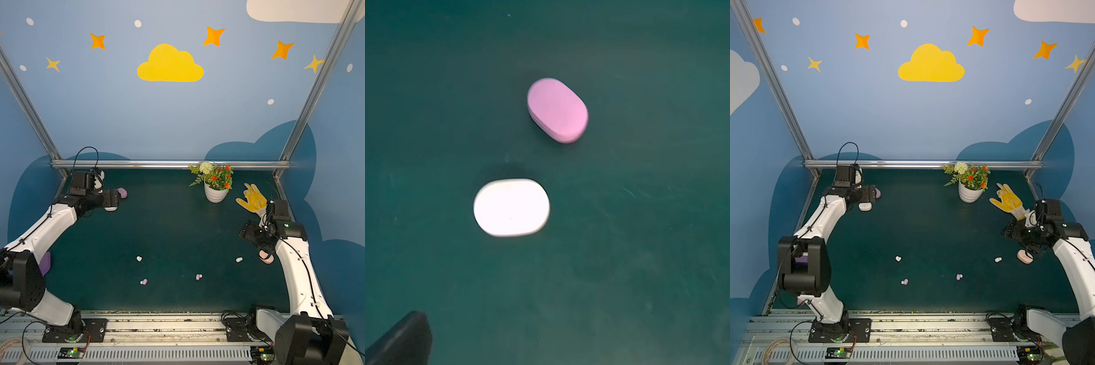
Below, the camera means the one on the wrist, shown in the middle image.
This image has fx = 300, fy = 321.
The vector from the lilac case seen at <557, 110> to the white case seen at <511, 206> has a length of 8.9 cm.
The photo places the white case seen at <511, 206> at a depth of 24.2 cm.
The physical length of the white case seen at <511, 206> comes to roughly 6.1 cm.
